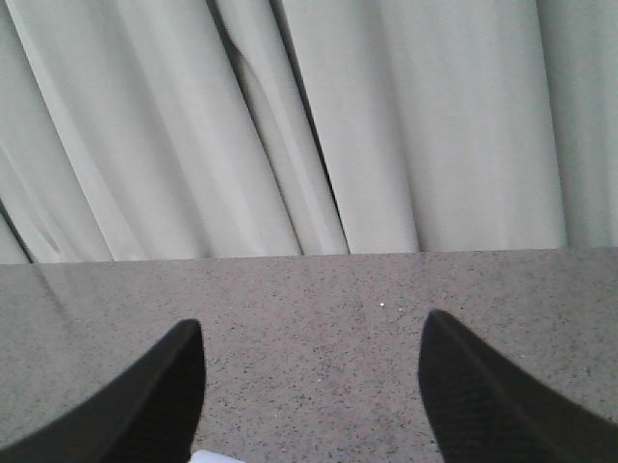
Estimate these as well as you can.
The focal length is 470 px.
How far away does the spot at pixel (246, 307) sit from the point where this was shot?
(1) 60.0 cm (2) 120.3 cm
(1)

Distance of the spot at pixel (336, 142) from the lens?
(1) 111.0 cm (2) 214.6 cm (3) 57.5 cm
(3)

I need to know which of the spot at pixel (4, 408) and the spot at pixel (567, 392) is farther from the camera.
(1) the spot at pixel (4, 408) (2) the spot at pixel (567, 392)
(1)

From the spot at pixel (567, 392), how far is the spot at pixel (336, 142)?
(1) 35.0 cm (2) 21.1 cm
(1)

Need the closer of the spot at pixel (549, 273) and the spot at pixel (16, 258) to the camera.
(1) the spot at pixel (549, 273) (2) the spot at pixel (16, 258)
(1)

How far is the spot at pixel (4, 408) to the spot at pixel (246, 307)?
(1) 16.3 cm (2) 9.1 cm (3) 29.3 cm (4) 52.5 cm
(3)

In this picture, how far from the camera is the spot at pixel (447, 177)?
(1) 58.0 cm (2) 29.5 cm
(1)

